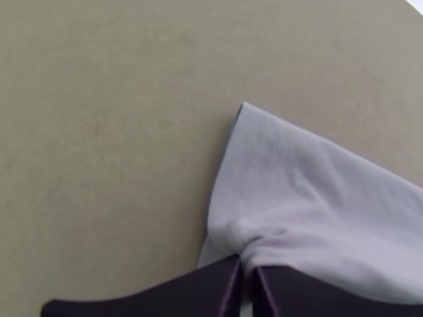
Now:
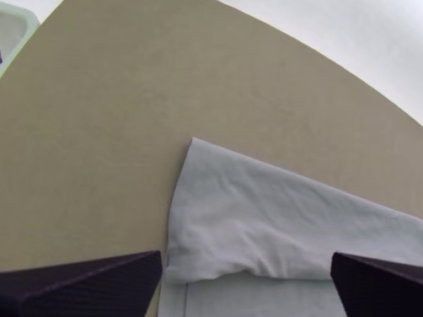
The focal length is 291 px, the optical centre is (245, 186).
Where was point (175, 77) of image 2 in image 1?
[213, 5]
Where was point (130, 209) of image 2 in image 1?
[127, 232]
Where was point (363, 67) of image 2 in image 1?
out of view
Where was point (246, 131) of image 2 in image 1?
[325, 98]
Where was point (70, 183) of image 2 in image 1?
[30, 185]
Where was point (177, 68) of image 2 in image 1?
out of view
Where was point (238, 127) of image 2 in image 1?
[312, 91]
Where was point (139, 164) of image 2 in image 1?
[144, 152]
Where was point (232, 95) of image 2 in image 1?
[304, 40]
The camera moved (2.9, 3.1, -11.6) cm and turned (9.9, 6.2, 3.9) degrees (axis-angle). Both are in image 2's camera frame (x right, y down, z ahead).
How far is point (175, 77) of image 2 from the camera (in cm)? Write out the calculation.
In image 1: (213, 5)
Lens distortion: too large to triangulate
Estimated depth: about 29.6 cm
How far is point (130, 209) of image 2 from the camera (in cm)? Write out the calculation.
In image 1: (127, 232)
Lens distortion: too large to triangulate
Estimated depth: about 24.3 cm
